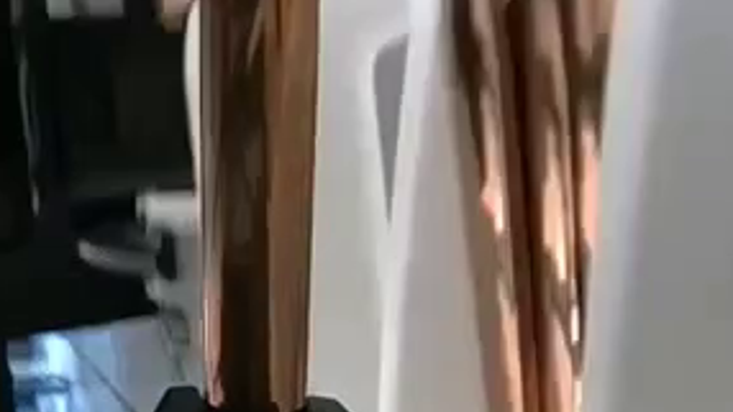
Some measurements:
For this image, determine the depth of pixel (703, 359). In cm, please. Looks like 13.0 centimeters.
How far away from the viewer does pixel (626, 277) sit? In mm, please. About 133 millimeters from the camera.
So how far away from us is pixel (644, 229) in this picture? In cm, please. Depth: 13.3 centimeters.
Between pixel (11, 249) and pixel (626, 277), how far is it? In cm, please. Somewhere around 16.5 centimeters.
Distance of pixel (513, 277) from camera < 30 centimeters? yes
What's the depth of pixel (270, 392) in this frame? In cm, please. Estimated at 8.9 centimeters.
